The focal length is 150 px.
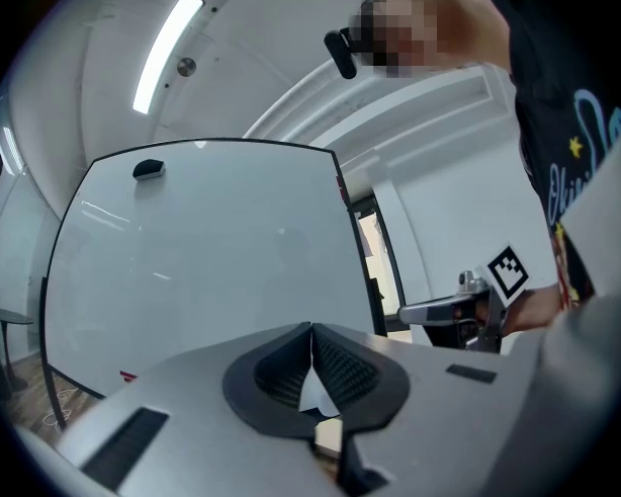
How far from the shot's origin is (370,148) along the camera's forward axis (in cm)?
86.6

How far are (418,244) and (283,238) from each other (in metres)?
0.611

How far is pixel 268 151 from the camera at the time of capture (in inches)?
20.32

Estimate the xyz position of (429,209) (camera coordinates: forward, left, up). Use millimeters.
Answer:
(614, -572, 190)

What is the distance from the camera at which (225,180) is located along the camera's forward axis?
0.423 m

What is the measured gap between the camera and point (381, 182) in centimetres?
73.6

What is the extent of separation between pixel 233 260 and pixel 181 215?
0.210 metres

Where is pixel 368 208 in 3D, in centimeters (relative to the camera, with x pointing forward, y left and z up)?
(106.0, -42.7, 29.8)

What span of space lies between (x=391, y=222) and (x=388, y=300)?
1.751 ft

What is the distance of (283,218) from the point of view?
0.437 m

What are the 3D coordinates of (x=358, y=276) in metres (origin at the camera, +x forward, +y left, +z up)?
(0.440, -0.143, -0.085)

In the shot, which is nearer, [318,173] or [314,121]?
[318,173]

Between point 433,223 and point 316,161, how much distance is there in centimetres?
60.0

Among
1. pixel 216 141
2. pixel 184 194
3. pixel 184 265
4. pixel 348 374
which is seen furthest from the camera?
pixel 216 141

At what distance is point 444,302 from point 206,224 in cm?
52.0

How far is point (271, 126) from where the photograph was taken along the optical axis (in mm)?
718

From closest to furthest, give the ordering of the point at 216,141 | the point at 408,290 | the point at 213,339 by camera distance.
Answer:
the point at 213,339 < the point at 216,141 < the point at 408,290

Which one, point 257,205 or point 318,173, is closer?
point 257,205

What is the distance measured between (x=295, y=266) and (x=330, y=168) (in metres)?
0.430

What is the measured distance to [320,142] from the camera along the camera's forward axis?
2.900ft

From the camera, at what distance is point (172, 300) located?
279 mm

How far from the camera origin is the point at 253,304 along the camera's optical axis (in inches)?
13.24

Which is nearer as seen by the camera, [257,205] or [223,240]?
[223,240]
